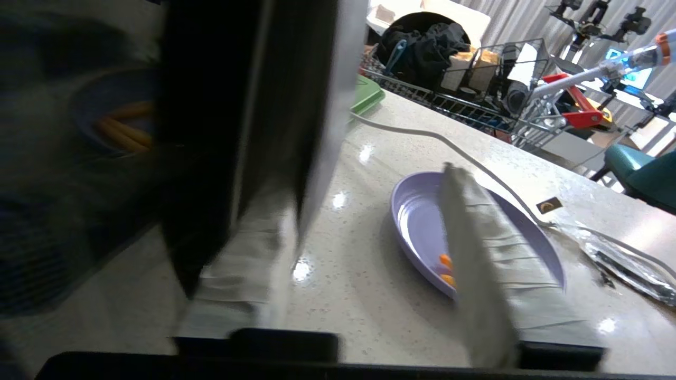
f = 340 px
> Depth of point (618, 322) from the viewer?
369 mm
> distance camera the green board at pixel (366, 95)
538 mm
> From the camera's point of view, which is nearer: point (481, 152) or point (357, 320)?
point (357, 320)
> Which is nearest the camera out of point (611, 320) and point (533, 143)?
point (611, 320)
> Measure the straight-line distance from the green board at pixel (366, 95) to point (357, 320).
366 mm
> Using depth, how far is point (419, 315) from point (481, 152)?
359 mm
